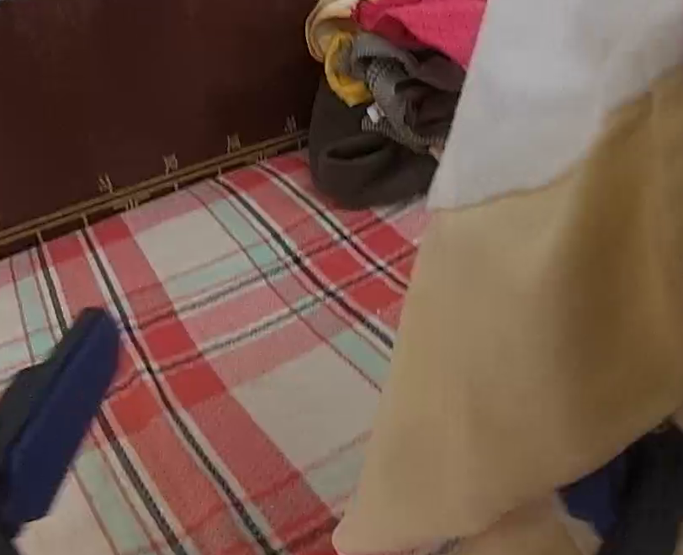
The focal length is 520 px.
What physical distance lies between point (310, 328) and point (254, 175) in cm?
22.0

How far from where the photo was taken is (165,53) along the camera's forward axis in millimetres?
449

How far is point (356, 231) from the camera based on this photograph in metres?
0.467

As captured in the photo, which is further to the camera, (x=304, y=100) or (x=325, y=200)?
(x=304, y=100)

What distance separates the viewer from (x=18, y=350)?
0.348 meters

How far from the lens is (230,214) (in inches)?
19.05

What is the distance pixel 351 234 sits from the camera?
0.465m

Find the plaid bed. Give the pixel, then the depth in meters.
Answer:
[200, 319], 0.387 meters

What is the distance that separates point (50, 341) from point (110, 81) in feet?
0.821

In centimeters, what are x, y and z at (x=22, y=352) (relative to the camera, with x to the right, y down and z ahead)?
(-24.4, 6.9, 34.7)

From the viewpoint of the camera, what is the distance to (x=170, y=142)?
50.4cm

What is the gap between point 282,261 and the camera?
1.447 ft

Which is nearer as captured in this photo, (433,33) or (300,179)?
(433,33)

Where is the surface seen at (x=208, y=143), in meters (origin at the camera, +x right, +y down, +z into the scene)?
(-0.144, -0.142, 0.530)

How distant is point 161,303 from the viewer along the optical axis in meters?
0.396

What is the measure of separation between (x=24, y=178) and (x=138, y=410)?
270mm

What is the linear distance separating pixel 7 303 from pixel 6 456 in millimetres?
398

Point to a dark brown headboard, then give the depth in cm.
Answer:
(30, 126), 40.4 cm

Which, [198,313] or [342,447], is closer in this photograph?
[342,447]
